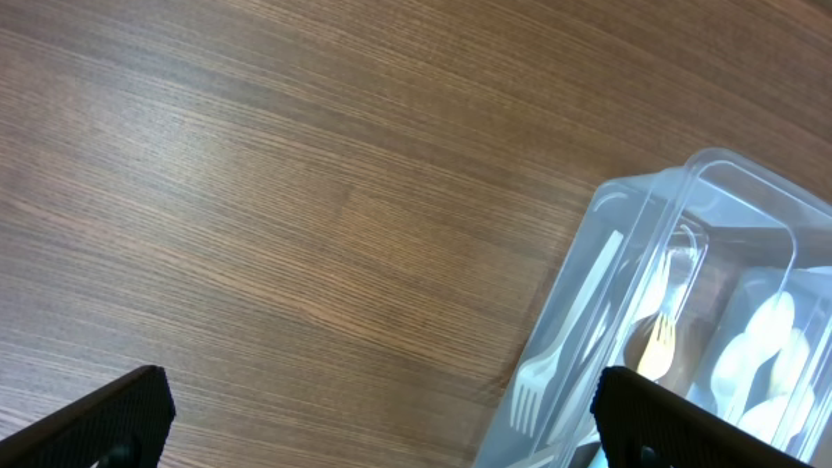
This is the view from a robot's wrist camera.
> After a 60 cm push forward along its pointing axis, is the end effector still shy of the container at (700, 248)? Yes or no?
no
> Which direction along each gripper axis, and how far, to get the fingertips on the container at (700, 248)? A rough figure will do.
25 cm right, 10 cm down, 25 cm forward
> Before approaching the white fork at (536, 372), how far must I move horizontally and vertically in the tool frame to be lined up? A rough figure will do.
11 cm right, 18 cm down
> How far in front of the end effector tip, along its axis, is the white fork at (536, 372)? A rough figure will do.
roughly 19 cm
